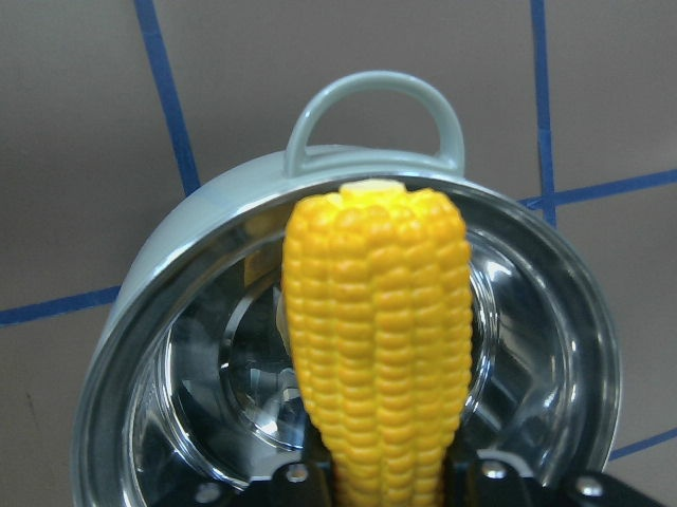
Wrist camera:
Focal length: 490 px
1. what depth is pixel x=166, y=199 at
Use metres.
Around 0.290 metres.
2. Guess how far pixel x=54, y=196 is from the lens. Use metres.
Around 0.277 metres.
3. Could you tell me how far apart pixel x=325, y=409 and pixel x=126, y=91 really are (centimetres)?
Around 23.0 centimetres.
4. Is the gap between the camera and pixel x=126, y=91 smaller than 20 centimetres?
No.
